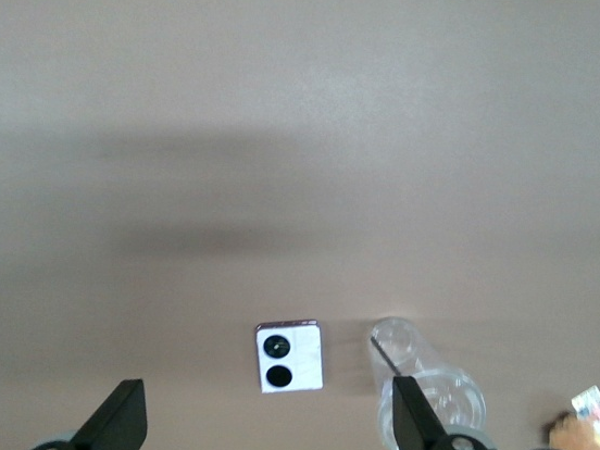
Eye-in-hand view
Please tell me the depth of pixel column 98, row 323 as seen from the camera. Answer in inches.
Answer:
It's 19.1 in away.
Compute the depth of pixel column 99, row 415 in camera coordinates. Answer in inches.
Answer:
Close to 4.8 in.
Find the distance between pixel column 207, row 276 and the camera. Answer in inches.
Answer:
I'd estimate 18.8 in.
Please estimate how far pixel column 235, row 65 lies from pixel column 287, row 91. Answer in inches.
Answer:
That's roughly 2.3 in.
